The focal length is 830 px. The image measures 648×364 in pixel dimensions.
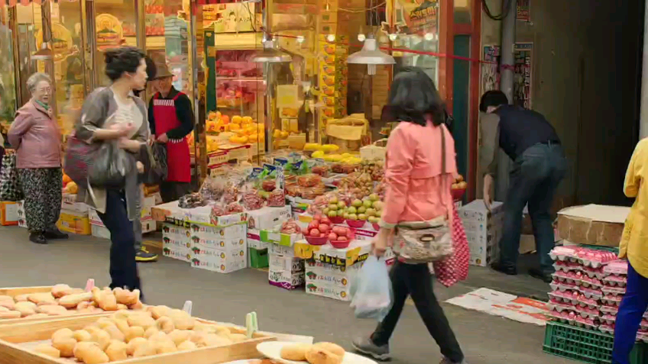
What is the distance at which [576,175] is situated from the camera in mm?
10613

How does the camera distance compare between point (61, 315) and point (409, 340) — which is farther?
point (409, 340)

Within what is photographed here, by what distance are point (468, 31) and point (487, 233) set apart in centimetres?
205

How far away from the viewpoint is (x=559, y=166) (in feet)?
25.0

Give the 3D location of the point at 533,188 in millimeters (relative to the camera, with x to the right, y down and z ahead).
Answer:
(1914, 56, 7587)

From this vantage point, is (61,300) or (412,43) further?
(412,43)

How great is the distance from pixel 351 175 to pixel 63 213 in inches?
143

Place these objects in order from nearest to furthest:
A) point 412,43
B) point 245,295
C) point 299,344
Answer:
point 299,344 → point 245,295 → point 412,43

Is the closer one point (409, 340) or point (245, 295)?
point (409, 340)

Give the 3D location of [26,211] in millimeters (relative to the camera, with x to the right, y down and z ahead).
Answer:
(-3294, 330, 9183)

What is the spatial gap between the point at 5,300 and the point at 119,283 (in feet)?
6.83

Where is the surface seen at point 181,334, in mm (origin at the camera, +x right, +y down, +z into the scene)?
(-597, 640, 3471)

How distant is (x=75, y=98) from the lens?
39.6 feet

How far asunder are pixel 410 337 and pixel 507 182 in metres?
3.65

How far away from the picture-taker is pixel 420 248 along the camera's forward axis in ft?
15.8

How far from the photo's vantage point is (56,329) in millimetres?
3516

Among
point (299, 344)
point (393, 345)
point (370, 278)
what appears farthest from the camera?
point (393, 345)

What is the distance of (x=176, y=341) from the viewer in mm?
3421

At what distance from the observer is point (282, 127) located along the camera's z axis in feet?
32.6

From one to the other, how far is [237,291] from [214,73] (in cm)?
361

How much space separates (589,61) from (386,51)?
343 centimetres

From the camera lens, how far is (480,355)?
555 centimetres

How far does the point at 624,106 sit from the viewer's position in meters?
11.9
